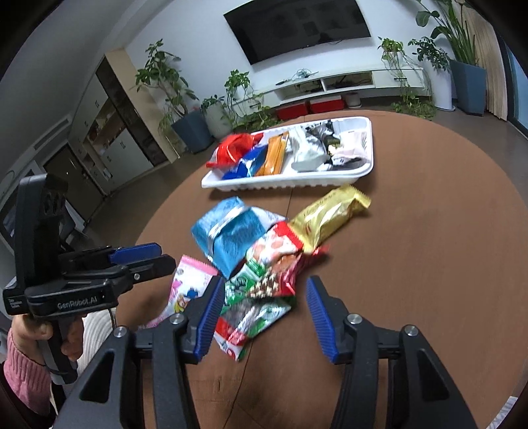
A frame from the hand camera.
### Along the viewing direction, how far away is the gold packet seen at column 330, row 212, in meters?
0.171 meters.

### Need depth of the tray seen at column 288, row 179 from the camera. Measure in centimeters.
23.4 centimeters.

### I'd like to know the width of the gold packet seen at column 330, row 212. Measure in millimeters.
33 millimeters.

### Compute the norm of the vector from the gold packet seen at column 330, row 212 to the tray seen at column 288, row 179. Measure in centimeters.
8.2 centimeters.

